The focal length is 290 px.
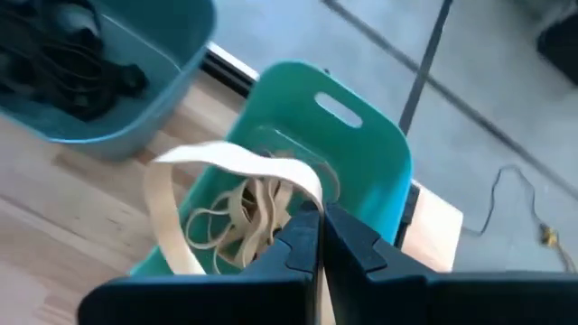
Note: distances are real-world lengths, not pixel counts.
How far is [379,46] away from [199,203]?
1.771m

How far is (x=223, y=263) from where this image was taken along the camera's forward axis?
0.994ft

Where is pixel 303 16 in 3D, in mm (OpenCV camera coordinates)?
(53, -802, 1601)

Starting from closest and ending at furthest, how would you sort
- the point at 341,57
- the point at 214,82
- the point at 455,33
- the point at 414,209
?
the point at 214,82 < the point at 414,209 < the point at 341,57 < the point at 455,33

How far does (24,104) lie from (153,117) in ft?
0.505

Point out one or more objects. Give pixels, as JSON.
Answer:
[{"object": "floppy tan rubber band", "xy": [215, 154]}]

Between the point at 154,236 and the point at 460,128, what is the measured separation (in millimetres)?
2007

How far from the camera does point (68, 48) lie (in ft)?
0.939

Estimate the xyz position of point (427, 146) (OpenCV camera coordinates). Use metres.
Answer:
(0.784, -0.096, 1.721)

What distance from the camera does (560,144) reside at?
229.1cm

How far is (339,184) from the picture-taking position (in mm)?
392

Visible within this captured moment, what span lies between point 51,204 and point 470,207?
195.2cm

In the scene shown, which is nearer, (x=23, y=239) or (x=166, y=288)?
(x=166, y=288)

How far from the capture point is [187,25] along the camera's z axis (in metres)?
0.312

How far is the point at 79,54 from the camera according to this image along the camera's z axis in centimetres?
29.0

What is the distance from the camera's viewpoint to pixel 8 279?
0.257 m

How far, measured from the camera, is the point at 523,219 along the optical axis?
6.195ft

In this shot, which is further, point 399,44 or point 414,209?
point 399,44
